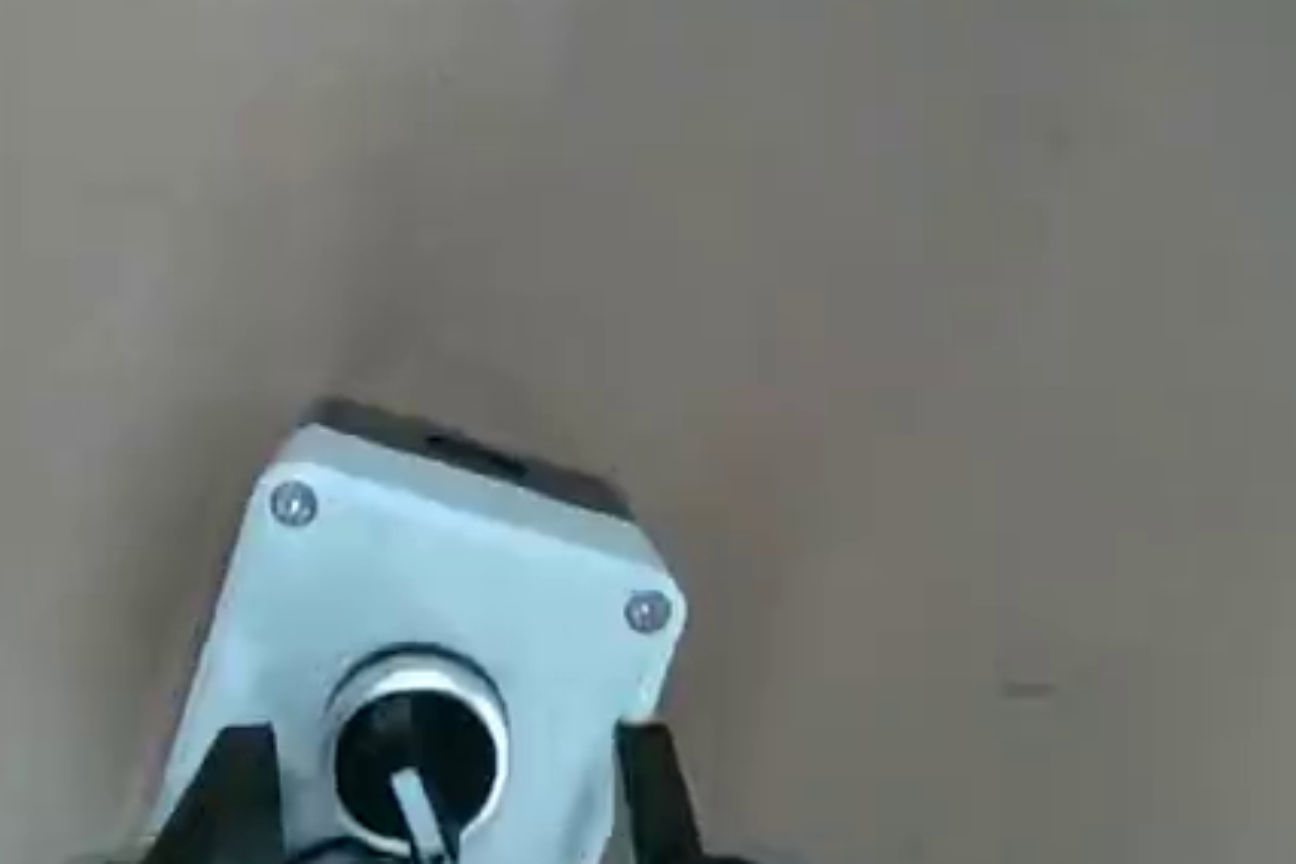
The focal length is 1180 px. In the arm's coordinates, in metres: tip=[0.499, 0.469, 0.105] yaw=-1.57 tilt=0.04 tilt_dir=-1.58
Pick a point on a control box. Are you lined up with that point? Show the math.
Control box: at (418, 743)
Going straight down, the gripper lands at: (455, 712)
Offset right in the picture ≈ -0.005 m
Offset up in the picture ≈ -0.005 m
Picture right, in the arm's axes = (cos(yaw), sin(yaw)) = (cos(-1.57), sin(-1.57)) = (0.001, -1.000)
Picture up, in the arm's axes = (-sin(yaw), cos(yaw)) = (1.000, 0.001)
Move = offset right * picture right + offset up * picture up = -0.005 * (0.001, -1.000) + (-0.005) * (1.000, 0.001) = (-0.005, 0.005) m
Target = tip + move = (0.499, 0.469) + (-0.005, 0.005) = (0.494, 0.474) m
Length of the move = sqrt((-0.005)^2 + 0.005^2) = 0.007 m
Lined up (within 0.02 m)? 0.007 < 0.02, so yes
